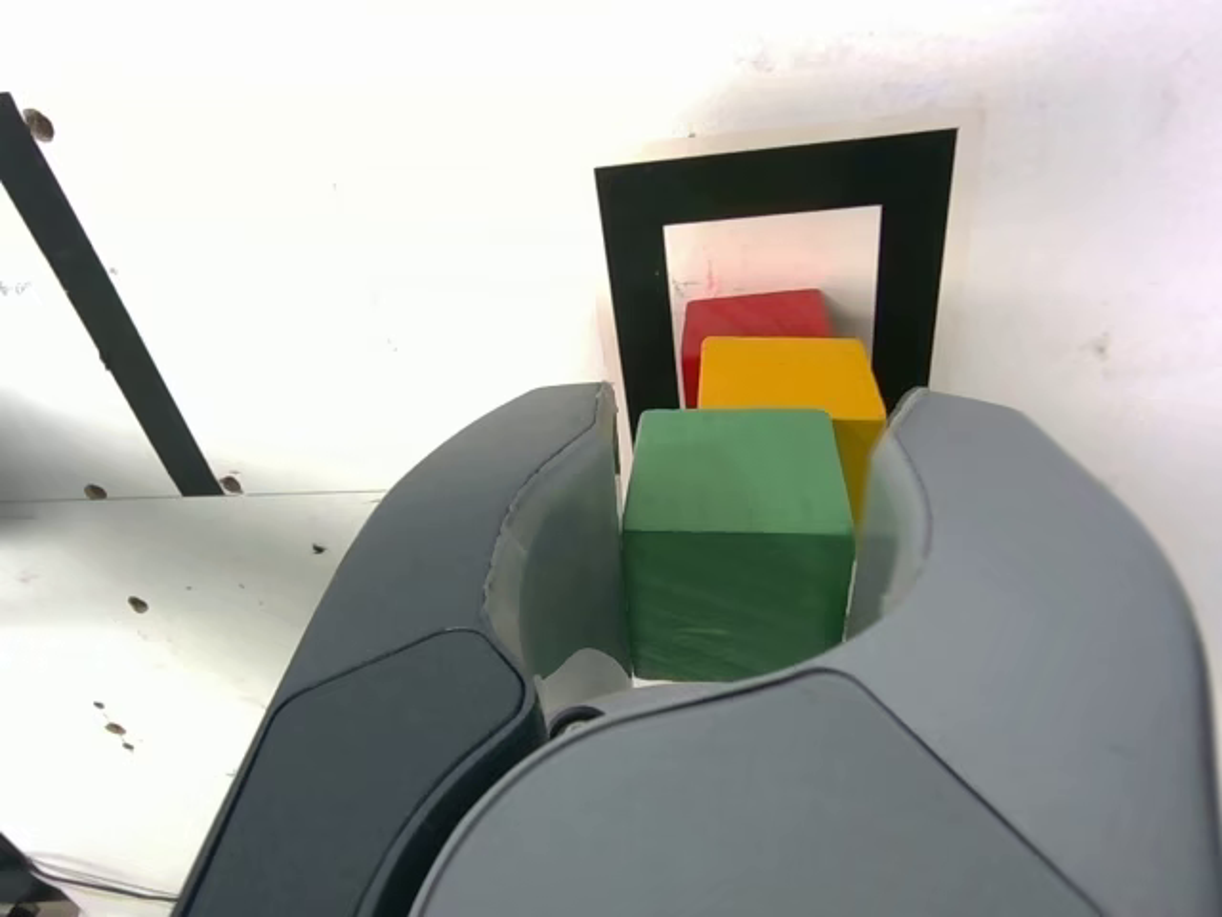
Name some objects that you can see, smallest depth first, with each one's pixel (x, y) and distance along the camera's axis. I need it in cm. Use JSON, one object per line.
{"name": "yellow cube", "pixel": [835, 377], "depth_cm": 17.3}
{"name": "red cube", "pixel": [789, 314], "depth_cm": 21.3}

